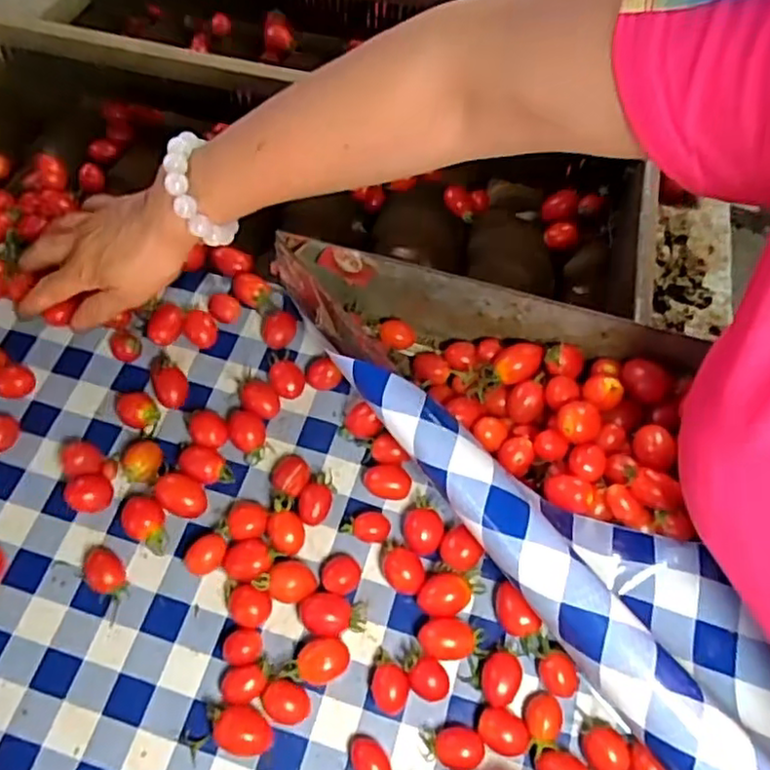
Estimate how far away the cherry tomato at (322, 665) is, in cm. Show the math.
Edge pixels: (295, 662), (349, 662)
Actual span ~ 3.3 cm
Span in the image = 349 - 295 = 54 px
Focal length ~ 660 px
Distance from the camera = focal length * actual span / span in the image = 660 * 3.3 / 54 = 40.3 cm
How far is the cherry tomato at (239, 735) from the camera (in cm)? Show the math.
Edge pixels: (212, 731), (273, 731)
Actual span ~ 3.5 cm
Span in the image = 273 - 212 = 61 px
Distance from the camera = focal length * actual span / span in the image = 660 * 3.5 / 61 = 37.9 cm
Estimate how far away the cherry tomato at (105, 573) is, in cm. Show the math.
Edge pixels: (103, 546), (104, 595)
Actual span ~ 3.1 cm
Span in the image = sqrt((104 - 103)**2 + (595 - 546)**2) = 49 px
Distance from the camera = focal length * actual span / span in the image = 660 * 3.1 / 49 = 41.8 cm
